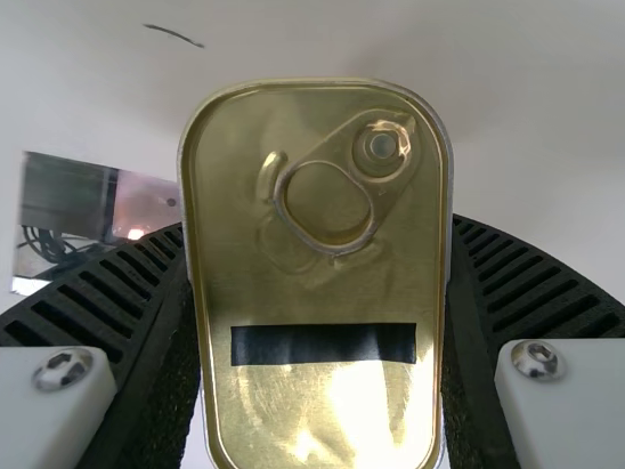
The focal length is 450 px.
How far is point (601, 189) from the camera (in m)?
0.182
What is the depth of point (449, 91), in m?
0.174
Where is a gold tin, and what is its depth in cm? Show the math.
Location: (317, 179)
Opposite edges: (191, 275), (446, 275)
Apparent size = 446 − 191 = 255 px
Physical size ≈ 5.2 cm
Distance from the camera = focal length × physical size / apparent size = 450 × 5.2 / 255 = 9.2 cm
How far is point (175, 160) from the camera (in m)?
0.177
